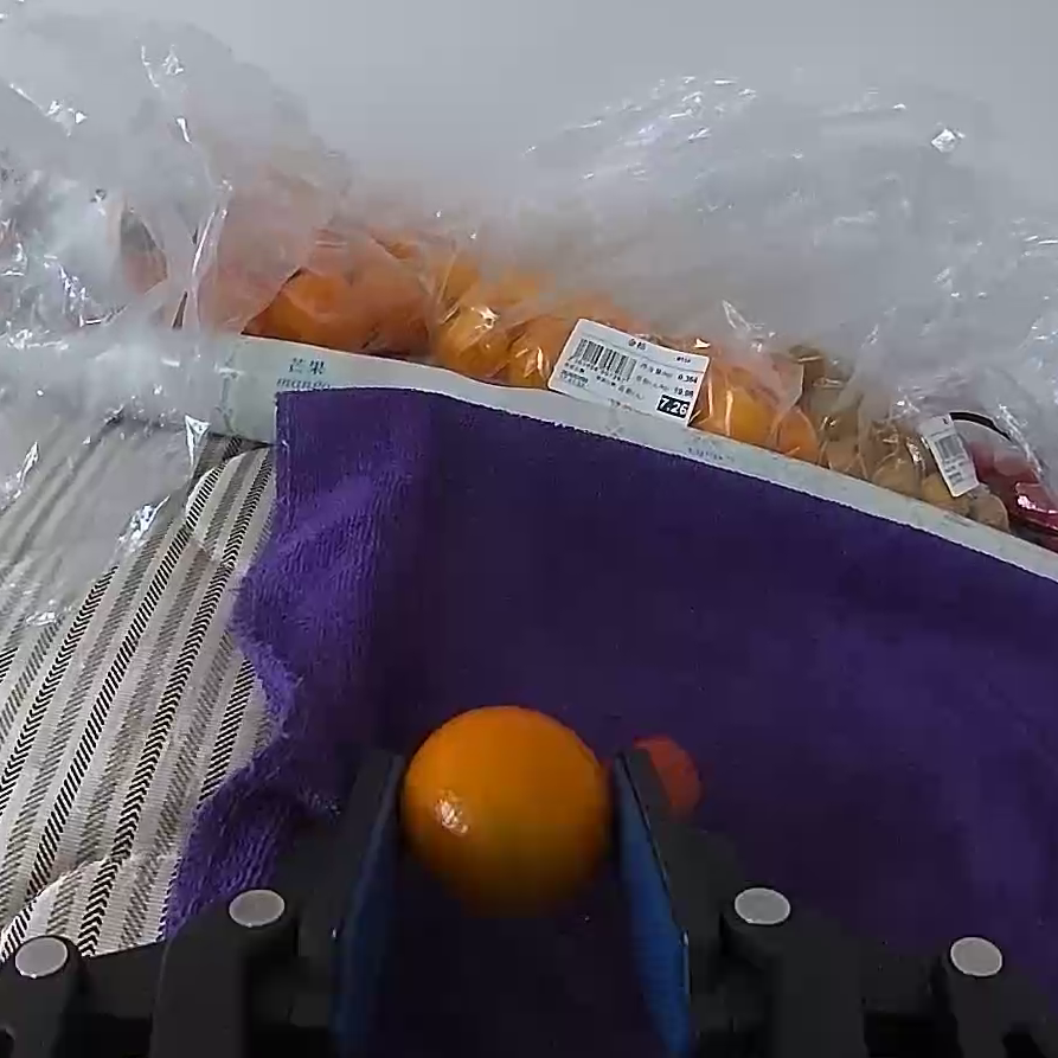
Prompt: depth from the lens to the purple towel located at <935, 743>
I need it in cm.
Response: The camera sees the purple towel located at <935, 743> at a depth of 19.0 centimetres.

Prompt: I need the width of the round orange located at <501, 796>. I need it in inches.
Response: The estimated width of the round orange located at <501, 796> is 1.3 inches.

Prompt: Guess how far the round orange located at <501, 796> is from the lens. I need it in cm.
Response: From the viewpoint of this photo, the round orange located at <501, 796> is 10.3 centimetres away.

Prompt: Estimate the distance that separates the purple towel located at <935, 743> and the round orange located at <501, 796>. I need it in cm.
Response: The round orange located at <501, 796> lies at a distance from the purple towel located at <935, 743> of about 15.7 centimetres.

